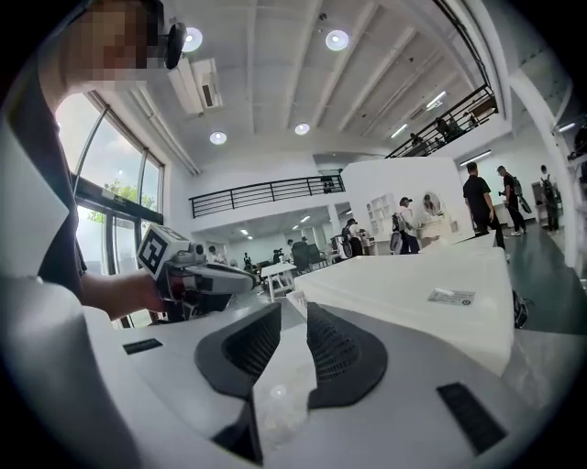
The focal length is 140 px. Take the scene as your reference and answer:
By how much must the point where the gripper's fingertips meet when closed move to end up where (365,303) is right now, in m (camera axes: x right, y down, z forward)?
(0.100, 0.037, 0.055)

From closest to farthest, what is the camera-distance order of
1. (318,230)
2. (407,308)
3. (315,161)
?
(407,308)
(315,161)
(318,230)

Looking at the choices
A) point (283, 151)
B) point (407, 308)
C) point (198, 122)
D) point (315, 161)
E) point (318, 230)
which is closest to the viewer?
point (407, 308)

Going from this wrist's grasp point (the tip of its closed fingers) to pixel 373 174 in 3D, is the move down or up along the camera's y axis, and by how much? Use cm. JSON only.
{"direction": "up", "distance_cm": 201.3}

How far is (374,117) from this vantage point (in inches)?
188.00

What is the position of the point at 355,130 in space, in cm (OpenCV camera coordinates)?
(307.4, -539.0, 571.8)

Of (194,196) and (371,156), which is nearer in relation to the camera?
(194,196)

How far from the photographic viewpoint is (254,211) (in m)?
4.740

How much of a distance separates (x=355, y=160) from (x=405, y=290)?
26.751 feet

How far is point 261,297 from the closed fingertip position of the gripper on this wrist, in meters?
3.494

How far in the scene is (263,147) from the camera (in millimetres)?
5075

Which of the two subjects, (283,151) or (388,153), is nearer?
(283,151)

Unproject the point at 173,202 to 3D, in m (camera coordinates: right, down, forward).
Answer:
(-3.586, -0.979, 3.260)

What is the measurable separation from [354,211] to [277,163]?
11.762 feet

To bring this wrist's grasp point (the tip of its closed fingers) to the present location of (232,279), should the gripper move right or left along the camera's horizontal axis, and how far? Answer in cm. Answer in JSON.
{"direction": "left", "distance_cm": 7.7}

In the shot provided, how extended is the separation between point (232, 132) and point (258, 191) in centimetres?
267.6

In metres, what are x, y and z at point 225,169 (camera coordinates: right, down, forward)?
(-2.696, -2.586, 4.697)

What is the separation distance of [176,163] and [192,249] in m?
5.530

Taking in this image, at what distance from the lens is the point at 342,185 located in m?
5.918

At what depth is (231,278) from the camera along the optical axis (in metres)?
0.172

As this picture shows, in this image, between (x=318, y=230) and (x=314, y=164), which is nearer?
(x=314, y=164)

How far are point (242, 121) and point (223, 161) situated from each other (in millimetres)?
1703

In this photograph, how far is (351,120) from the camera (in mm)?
5035

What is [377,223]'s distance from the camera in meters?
4.030

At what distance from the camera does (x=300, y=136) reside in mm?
5468

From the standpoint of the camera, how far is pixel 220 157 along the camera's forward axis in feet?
15.317

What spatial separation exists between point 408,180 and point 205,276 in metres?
4.281
